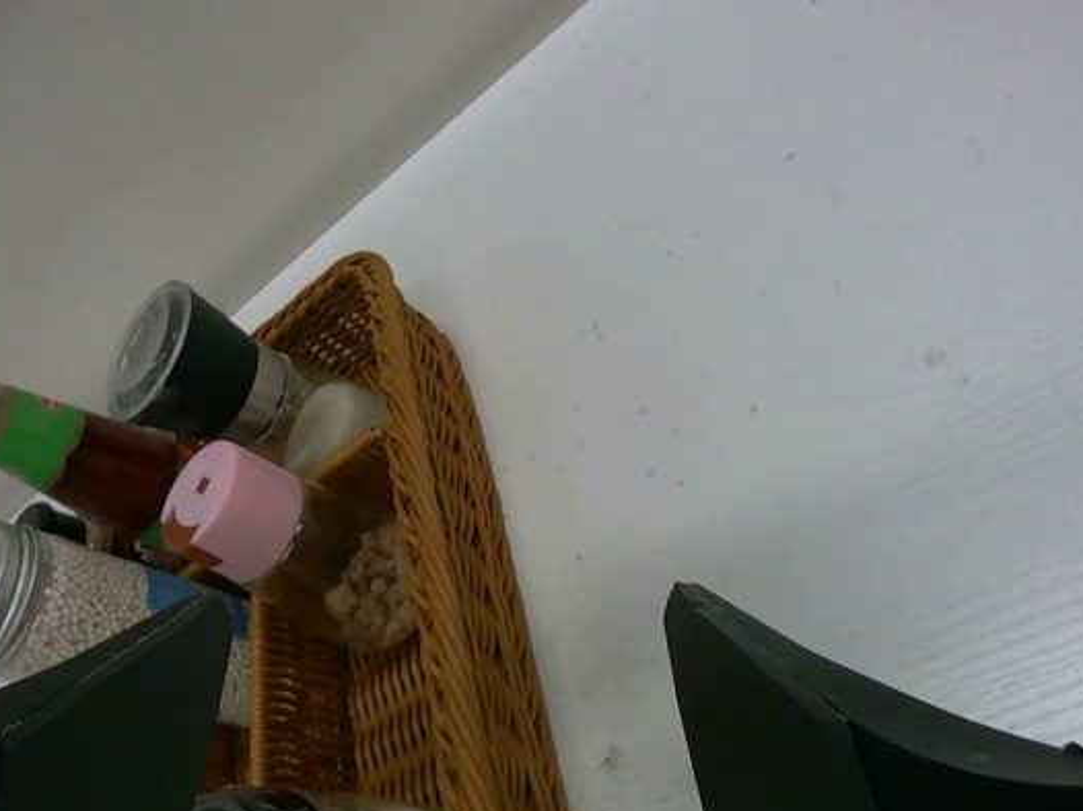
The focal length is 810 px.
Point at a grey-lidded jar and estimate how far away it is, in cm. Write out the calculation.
Location: (192, 375)
Opposite edges: (124, 335), (331, 455)
Size in the image = sqrt((331 - 124)^2 + (455 - 335)^2) = 239 px
Actual size: about 10.1 cm
Distance = focal length * actual size / size in the image = 810 * 10.1 / 239 = 34.2 cm
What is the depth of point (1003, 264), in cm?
26.0
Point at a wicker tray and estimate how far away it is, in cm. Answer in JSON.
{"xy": [435, 721], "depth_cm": 25.9}
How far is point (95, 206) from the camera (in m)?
0.581
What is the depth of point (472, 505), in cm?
34.5
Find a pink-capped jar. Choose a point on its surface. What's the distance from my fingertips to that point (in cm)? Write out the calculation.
Where the fingertips would meet: at (445, 606), depth: about 14.9 cm
Pink-capped jar: at (316, 550), depth: about 32.0 cm
Forward = object depth - fingertip depth = 32.0 - 14.9 = 17.1 cm
Right of the fingertips: about -5.7 cm
Down from the fingertips: about 0.0 cm
Distance = sqrt(forward^2 + right^2 + down^2) = sqrt(17.1^2 + (-5.7)^2 + 0.0^2) = 18.0 cm
